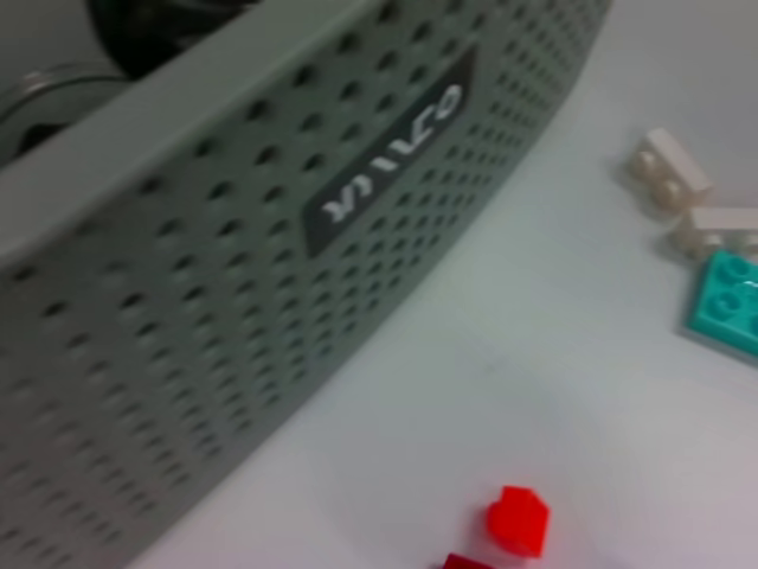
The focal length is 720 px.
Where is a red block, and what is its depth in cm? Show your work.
Location: (516, 518)
Edges: (486, 515), (546, 527)
Size in the image = sqrt((546 - 486)^2 + (527 - 515)^2) = 61 px
True size: about 1.7 cm
Depth = focal length * true size / size in the image = 720 * 1.7 / 61 = 20.1 cm
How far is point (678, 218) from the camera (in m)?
0.281
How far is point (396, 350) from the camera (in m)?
0.248
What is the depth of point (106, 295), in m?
0.108
